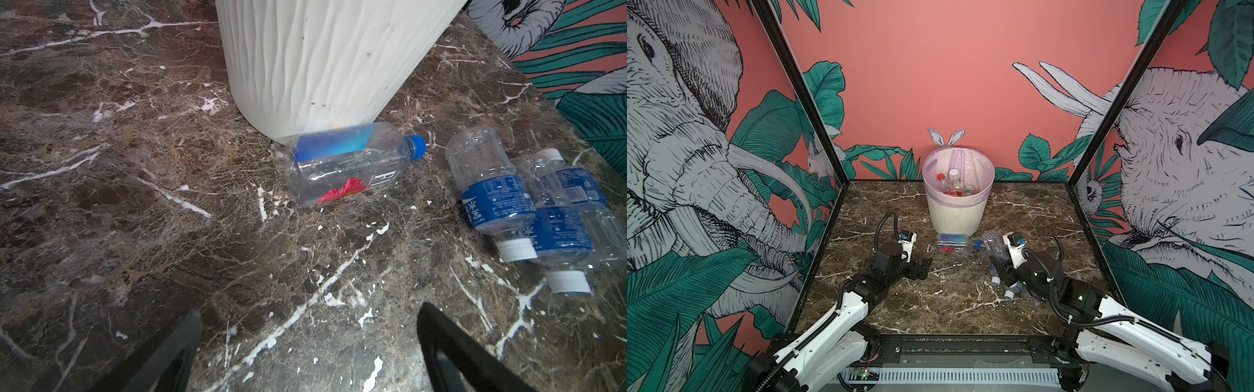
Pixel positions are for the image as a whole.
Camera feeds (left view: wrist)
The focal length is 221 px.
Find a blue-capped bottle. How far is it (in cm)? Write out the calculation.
Position in the image: (349, 169)
Opposite edges: (349, 127), (360, 192)
Apparent size = √((360 - 349)² + (192 - 127)²) = 66 px
True size ≈ 6.6 cm
Distance = focal length · true size / apparent size = 221 · 6.6 / 66 = 22.1 cm
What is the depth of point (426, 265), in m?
0.26
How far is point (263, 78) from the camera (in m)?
0.21
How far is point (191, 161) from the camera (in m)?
0.25
